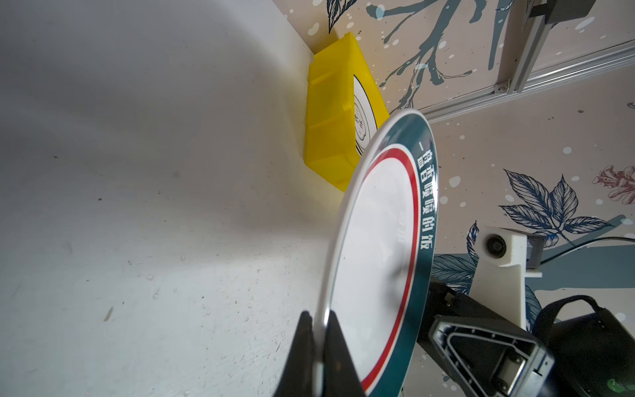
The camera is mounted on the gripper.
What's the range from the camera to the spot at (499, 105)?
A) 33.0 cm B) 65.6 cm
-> B) 65.6 cm
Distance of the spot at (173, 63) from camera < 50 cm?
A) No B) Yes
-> B) Yes
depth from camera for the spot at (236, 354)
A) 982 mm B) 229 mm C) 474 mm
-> B) 229 mm
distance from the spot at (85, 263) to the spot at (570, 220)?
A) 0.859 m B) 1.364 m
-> A) 0.859 m
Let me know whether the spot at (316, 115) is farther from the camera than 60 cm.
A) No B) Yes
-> A) No
